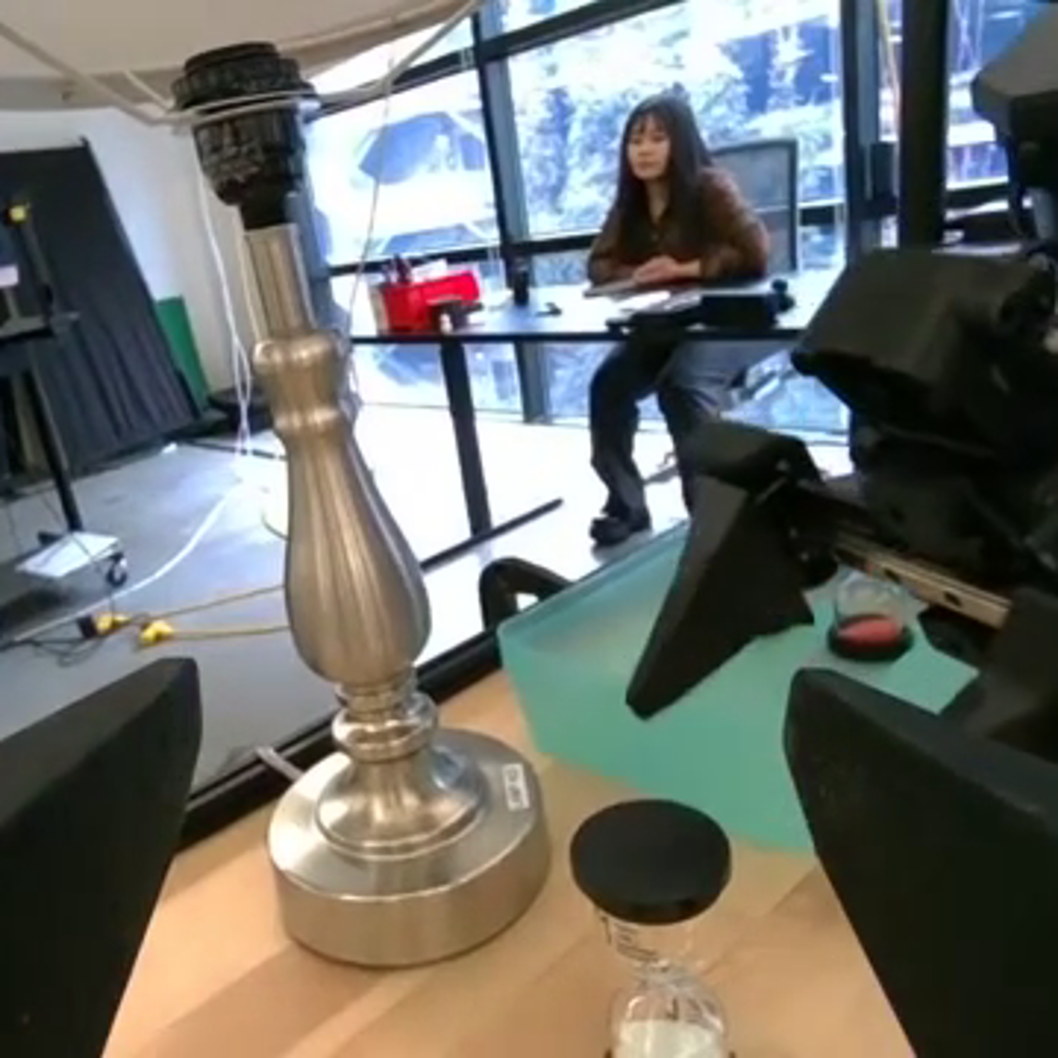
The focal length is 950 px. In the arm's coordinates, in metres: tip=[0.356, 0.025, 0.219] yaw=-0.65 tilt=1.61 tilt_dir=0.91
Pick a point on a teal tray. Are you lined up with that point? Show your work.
Teal tray: at (695, 753)
Going straight down, the gripper lands: below the image
Error right in the image ~ 0.102 m
Error up in the image ~ 0.281 m
Image right, in the arm's axes = (cos(yaw), sin(yaw)) = (cos(-0.65), sin(-0.65)) = (0.796, -0.605)
Image up, in the arm's axes = (-sin(yaw), cos(yaw)) = (0.605, 0.796)
Move = error right * image right + error up * image up = 0.102 * (0.796, -0.605) + 0.281 * (0.605, 0.796) = (0.251, 0.162) m
Goal = tip + move = (0.356, 0.025) + (0.251, 0.162) = (0.607, 0.187) m
Distance to move = sqrt(0.251**2 + 0.162**2) = 0.299 m
Lined up (within 0.02 m)? 0.299 >= 0.02, so no
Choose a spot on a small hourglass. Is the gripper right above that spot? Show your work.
Small hourglass: at (648, 853)
Going straight down, the gripper lands: below the image
Error right in the image ~ 0.048 m
Error up in the image ~ 0.140 m
Image right, in the arm's axes = (cos(yaw), sin(yaw)) = (cos(-0.65), sin(-0.65)) = (0.796, -0.605)
Image up, in the arm's axes = (-sin(yaw), cos(yaw)) = (0.605, 0.796)
Move = error right * image right + error up * image up = 0.048 * (0.796, -0.605) + 0.140 * (0.605, 0.796) = (0.123, 0.082) m
Goal = tip + move = (0.356, 0.025) + (0.123, 0.082) = (0.479, 0.107) m
Distance to move = sqrt(0.123**2 + 0.082**2) = 0.148 m
Lined up (within 0.02 m)? 0.148 >= 0.02, so no
